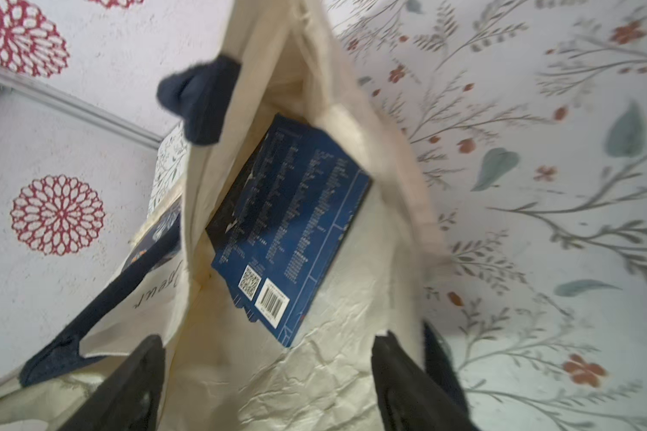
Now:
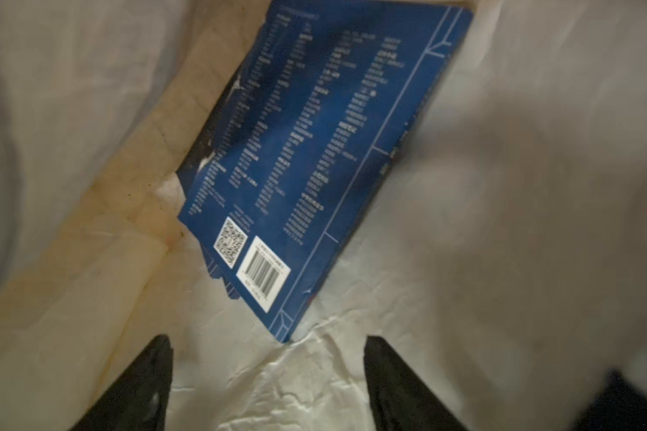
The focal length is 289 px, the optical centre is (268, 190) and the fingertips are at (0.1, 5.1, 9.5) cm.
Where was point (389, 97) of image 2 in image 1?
[341, 195]
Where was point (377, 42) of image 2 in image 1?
[334, 160]
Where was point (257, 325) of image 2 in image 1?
[270, 337]
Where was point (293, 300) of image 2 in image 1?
[291, 319]
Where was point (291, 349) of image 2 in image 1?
[292, 352]
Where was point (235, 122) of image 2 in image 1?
[250, 200]
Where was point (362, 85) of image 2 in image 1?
[327, 185]
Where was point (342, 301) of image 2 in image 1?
[320, 318]
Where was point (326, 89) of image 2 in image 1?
[307, 185]
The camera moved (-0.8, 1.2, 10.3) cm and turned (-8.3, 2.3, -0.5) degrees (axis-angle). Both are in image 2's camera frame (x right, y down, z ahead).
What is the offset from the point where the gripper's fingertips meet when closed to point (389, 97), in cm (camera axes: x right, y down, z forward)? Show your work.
Same point in image 1: (341, 195)
Lens distortion: small
With the camera's turn undone = (341, 195) rotated by (8.3, -2.3, 0.5) degrees = (329, 154)
Shift in x = 329 − 389 = -60 px
Pixels from centre = 329 − 268 = 61 px
Depth = (focal length × move right − pixels from centre × move ahead) / shift = (289 × (-0.8) − 61 × 10.3) / (-60) = (-231.2 − 628.3) / (-60) = -859.5 / (-60) = 14.3 cm
Right of the camera ≈ 6.0 cm
Down from the camera ≈ -4.3 cm
Offset = (right, down, depth) − fingertips = (6.0, -4.3, 14.3) − (0.1, 5.1, 9.5) = (5.9, -9.4, 4.8) cm
Is that point where the fingertips would close? no
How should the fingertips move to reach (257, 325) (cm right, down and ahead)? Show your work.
Same point in image 1: (270, 337)
Lens distortion: small, but non-square pixels can throw off triangulation
Depth ≈ 19.2 cm
Right of the camera ≈ -0.7 cm
Down from the camera ≈ 8.4 cm
Offset = (right, down, depth) − fingertips = (-0.7, 8.4, 19.2) − (0.1, 5.1, 9.5) = (-0.8, 3.3, 9.7) cm
Is that point where the fingertips would close? no
